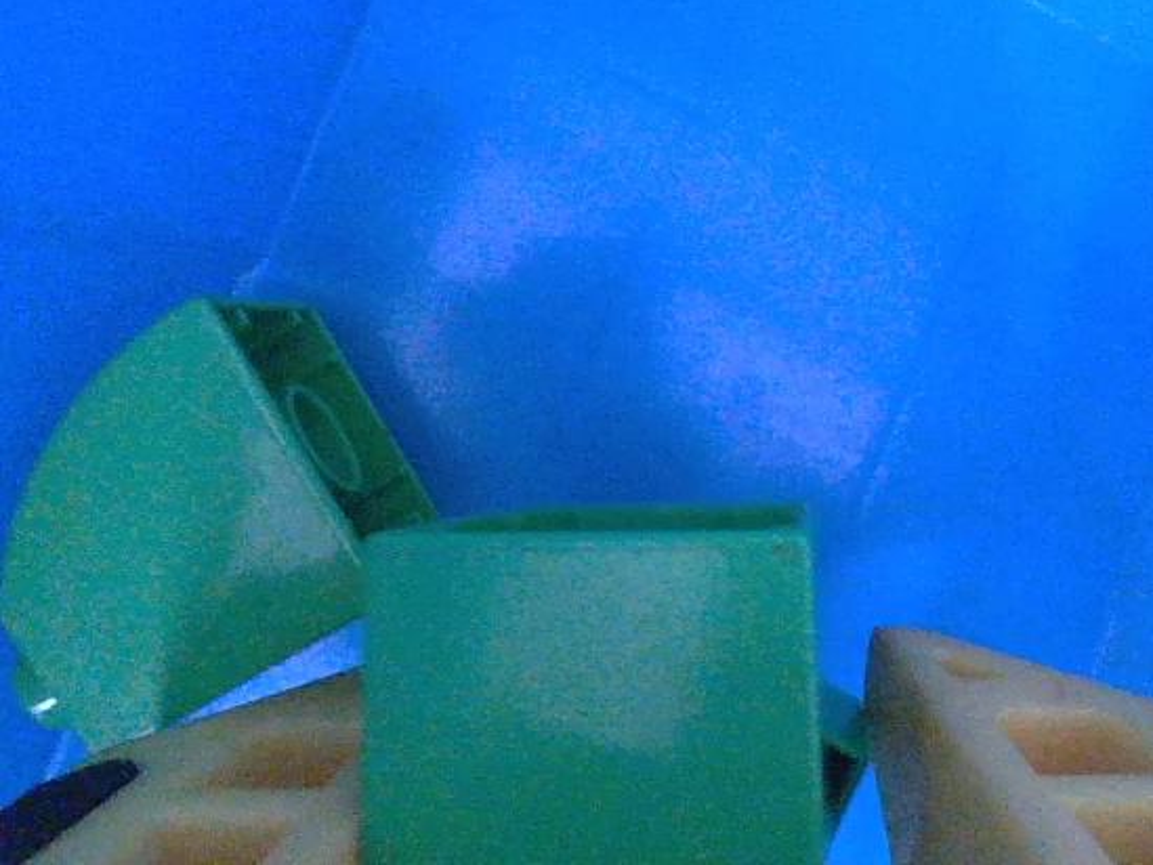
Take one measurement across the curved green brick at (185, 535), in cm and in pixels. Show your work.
Real size ≈ 3.3 cm
Edges: (92, 382), (267, 668)
Size in the image = √((267 - 92)² + (668 - 382)²) = 335 px
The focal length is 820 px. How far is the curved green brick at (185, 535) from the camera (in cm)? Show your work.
Depth = focal length × real size / size in the image = 820 × 3.3 / 335 = 8.1 cm
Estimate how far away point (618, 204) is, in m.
0.10
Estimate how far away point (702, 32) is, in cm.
10.5
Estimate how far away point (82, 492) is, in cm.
8.1
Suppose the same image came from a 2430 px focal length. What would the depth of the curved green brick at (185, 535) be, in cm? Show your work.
Depth = focal length × real size / size in the image = 2430 × 3.3 / 335 = 23.9 cm
